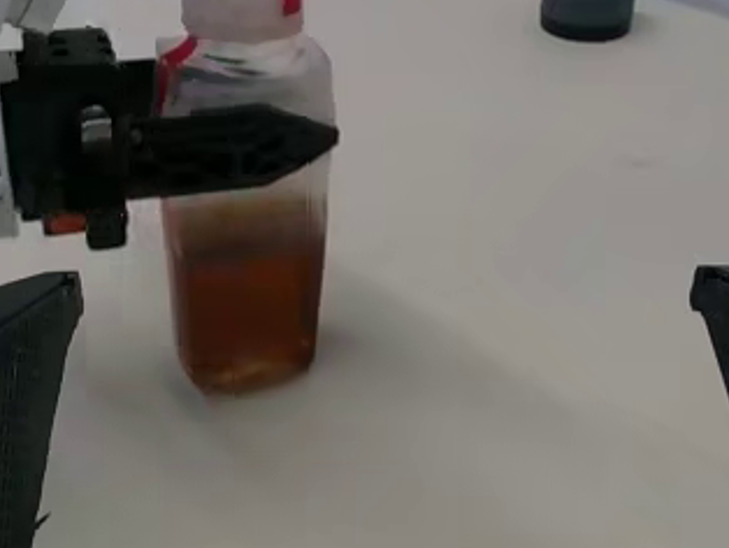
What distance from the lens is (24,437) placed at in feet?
0.266

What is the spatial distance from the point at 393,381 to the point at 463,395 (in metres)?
0.027

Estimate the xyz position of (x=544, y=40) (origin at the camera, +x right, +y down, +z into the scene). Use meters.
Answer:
(0.124, -0.161, 0.629)

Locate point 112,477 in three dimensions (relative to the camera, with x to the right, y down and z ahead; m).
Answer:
(-0.089, 0.072, 0.321)

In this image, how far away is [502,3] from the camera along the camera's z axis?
0.677 m

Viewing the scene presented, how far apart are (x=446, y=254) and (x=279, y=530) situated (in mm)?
167

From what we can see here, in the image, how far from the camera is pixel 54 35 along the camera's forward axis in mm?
282

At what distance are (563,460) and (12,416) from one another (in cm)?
27.9

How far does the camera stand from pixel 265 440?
0.337 metres

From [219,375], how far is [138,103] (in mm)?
116

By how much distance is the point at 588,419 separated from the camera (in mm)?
349

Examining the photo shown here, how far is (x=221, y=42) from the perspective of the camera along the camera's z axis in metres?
0.273

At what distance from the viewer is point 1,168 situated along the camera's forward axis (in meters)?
0.262

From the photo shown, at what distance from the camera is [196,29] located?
0.899ft

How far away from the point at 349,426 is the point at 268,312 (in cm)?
5.2

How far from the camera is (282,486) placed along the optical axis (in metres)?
0.321

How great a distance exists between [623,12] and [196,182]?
43.3 cm

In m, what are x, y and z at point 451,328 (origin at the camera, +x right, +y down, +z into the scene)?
(0.036, 0.023, 0.387)
